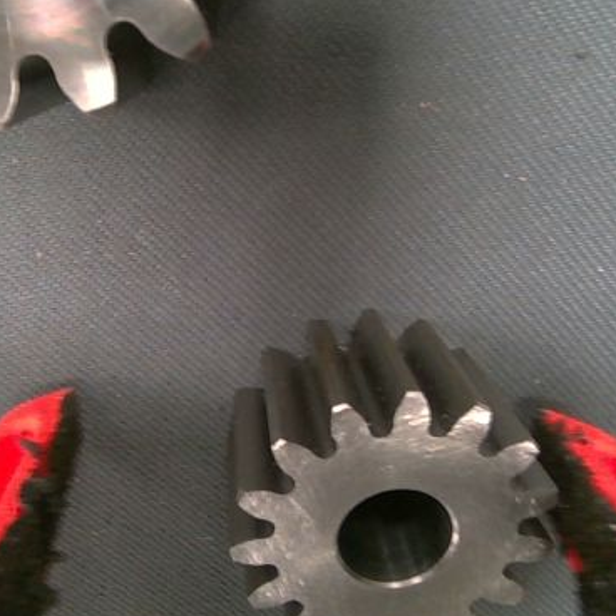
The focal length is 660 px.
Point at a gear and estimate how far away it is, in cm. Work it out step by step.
Pixel: (365, 439)
Edge pixels: (233, 484), (553, 484)
Size in the image = 553 - 233 = 320 px
True size: about 4.1 cm
Depth = focal length * true size / size in the image = 660 * 4.1 / 320 = 8.5 cm
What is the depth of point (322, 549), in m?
0.084
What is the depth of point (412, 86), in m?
0.090
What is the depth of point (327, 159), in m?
0.093
